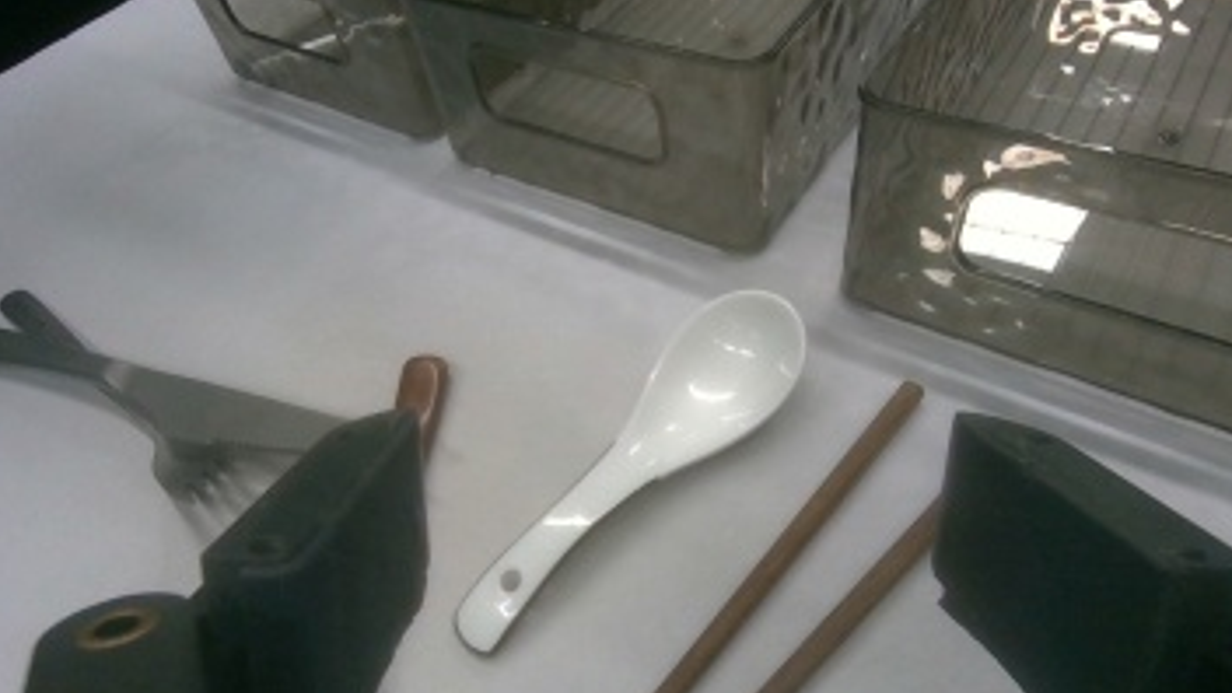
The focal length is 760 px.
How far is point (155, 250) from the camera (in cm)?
32.9
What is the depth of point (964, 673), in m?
0.19
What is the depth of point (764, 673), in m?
0.19
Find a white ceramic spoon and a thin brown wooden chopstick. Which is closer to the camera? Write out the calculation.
White ceramic spoon: at (722, 376), depth ~ 24.8 cm
Thin brown wooden chopstick: at (768, 568), depth ~ 20.6 cm
Compare the depths: 20.6 < 24.8
Closer: thin brown wooden chopstick
